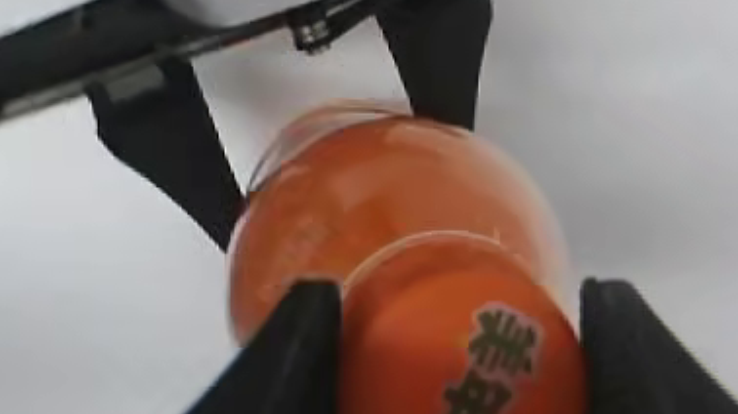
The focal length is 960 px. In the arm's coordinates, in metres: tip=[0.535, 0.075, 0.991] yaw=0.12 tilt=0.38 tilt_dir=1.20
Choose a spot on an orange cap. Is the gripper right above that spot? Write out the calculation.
Orange cap: pixel (461, 387)
Where the gripper would land: (464, 356)
Gap right in the image ≈ -0.004 m
Gap up in the image ≈ 0.002 m
Image right, in the arm's axes = (cos(yaw), sin(yaw)) = (cos(0.12), sin(0.12)) = (0.993, 0.120)
Image up, in the arm's axes = (-sin(yaw), cos(yaw)) = (-0.120, 0.993)
Move = gap right × image right + gap up × image up = -0.004 × (0.993, 0.120) + 0.002 × (-0.120, 0.993) = (-0.004, 0.002) m
Target = tip + move = (0.535, 0.075) + (-0.004, 0.002) = (0.531, 0.077) m
Distance to move = √((-0.004)² + 0.002²) = 0.004 m
Lined up (within 0.02 m)? 0.004 < 0.02, so yes
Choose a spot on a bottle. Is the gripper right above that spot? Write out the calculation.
Bottle: pixel (393, 206)
Where the gripper would land: (464, 356)
Gap right in the image ≈ -0.006 m
Gap up in the image ≈ 0.017 m
Image right, in the arm's axes = (cos(yaw), sin(yaw)) = (cos(0.12), sin(0.12)) = (0.993, 0.120)
Image up, in the arm's axes = (-sin(yaw), cos(yaw)) = (-0.120, 0.993)
Move = gap right × image right + gap up × image up = -0.006 × (0.993, 0.120) + 0.017 × (-0.120, 0.993) = (-0.008, 0.016) m
Target = tip + move = (0.535, 0.075) + (-0.008, 0.016) = (0.527, 0.091) m
Distance to move = √((-0.008)² + 0.016²) = 0.018 m
Lined up (within 0.02 m)? 0.018 < 0.02, so yes
